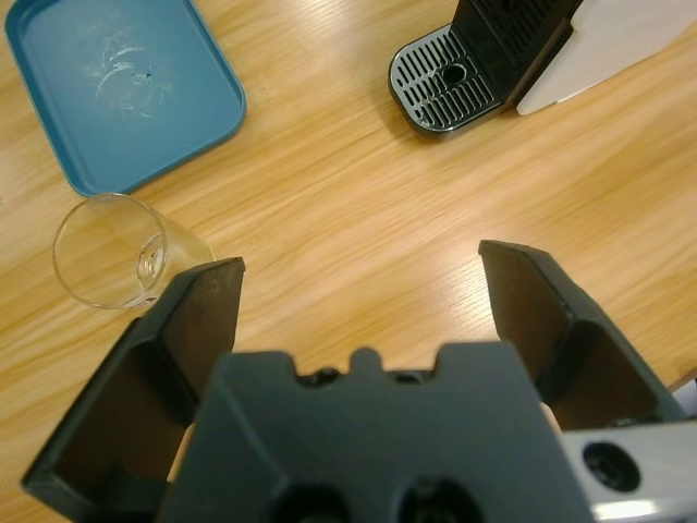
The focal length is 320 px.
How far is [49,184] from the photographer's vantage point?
0.282 meters

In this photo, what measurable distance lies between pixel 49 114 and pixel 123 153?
0.084 m

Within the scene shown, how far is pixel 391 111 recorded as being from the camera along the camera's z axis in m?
0.292

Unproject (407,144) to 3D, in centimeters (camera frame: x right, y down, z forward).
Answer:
(4.6, -12.4, 28.9)

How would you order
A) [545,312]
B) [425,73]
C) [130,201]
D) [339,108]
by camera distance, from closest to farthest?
[545,312] → [130,201] → [425,73] → [339,108]

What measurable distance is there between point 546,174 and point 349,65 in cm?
20.3

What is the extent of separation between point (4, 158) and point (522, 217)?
473mm

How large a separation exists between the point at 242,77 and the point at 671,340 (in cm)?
44.7

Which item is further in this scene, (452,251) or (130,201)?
(452,251)

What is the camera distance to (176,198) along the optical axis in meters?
0.282

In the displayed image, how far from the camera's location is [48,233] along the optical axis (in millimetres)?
279

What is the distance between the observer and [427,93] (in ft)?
0.881

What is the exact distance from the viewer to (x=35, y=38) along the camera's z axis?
293 millimetres

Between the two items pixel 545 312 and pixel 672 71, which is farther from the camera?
pixel 672 71

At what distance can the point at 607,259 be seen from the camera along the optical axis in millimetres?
283

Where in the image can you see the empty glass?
(110, 251)

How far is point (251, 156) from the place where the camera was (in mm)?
286

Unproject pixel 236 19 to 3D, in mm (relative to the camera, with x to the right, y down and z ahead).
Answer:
(-111, -245, 297)
